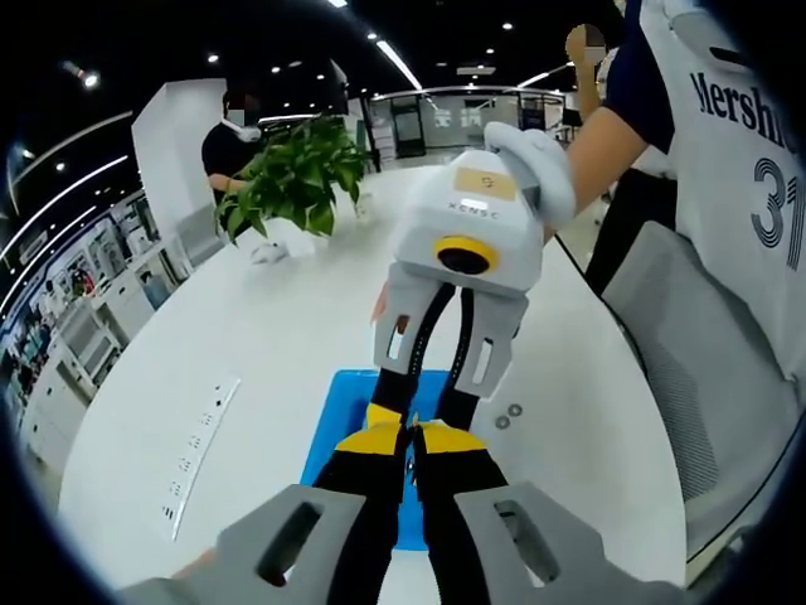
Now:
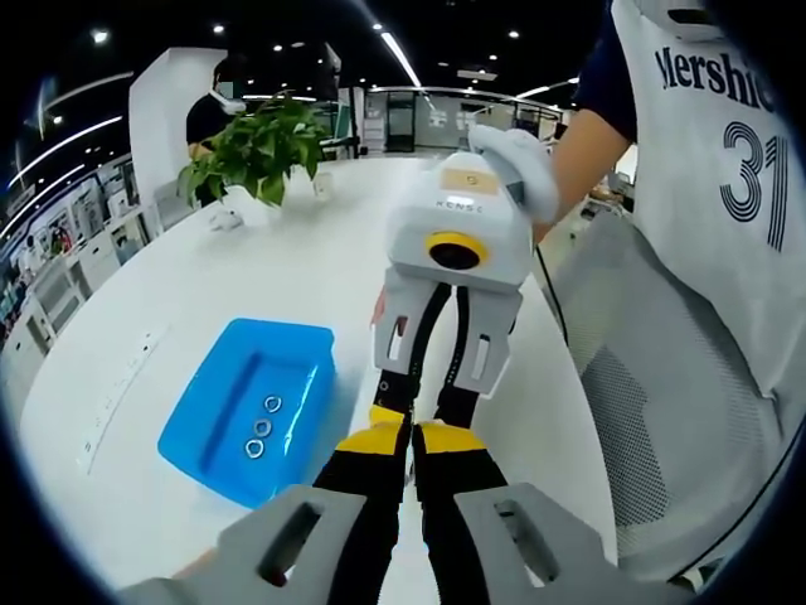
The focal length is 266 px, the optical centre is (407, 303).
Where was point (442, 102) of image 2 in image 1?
[445, 102]
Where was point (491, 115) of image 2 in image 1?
[495, 108]
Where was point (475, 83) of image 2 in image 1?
[475, 79]
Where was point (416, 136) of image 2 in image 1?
[425, 139]
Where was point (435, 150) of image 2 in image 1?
[445, 150]
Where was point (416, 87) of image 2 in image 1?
[417, 90]
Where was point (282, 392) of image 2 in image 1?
hidden
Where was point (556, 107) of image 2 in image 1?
[557, 92]
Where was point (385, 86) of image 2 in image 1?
[387, 93]
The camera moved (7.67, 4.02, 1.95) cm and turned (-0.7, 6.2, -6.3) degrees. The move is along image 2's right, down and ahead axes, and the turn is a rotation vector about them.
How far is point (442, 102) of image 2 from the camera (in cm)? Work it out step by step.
Match in image 1: (445, 102)
Lens distortion: too large to triangulate
Depth ~ 489.3 cm
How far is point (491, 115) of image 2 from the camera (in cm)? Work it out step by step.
Match in image 1: (495, 108)
Lens distortion: too large to triangulate
Depth ~ 481.4 cm
